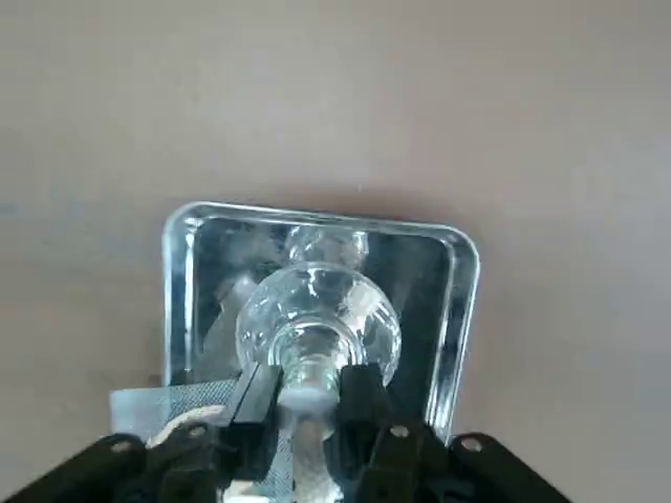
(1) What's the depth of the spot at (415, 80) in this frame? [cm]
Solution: The depth is 26 centimeters.
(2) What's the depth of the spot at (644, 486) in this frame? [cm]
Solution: The depth is 33 centimeters.
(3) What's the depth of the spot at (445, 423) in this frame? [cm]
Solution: The depth is 30 centimeters.
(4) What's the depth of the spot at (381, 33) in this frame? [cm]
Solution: The depth is 25 centimeters.
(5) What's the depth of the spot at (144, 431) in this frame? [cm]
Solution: The depth is 28 centimeters.
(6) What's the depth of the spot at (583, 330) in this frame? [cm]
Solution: The depth is 30 centimeters.
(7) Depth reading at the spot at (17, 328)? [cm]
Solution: Estimated at 29 centimeters.
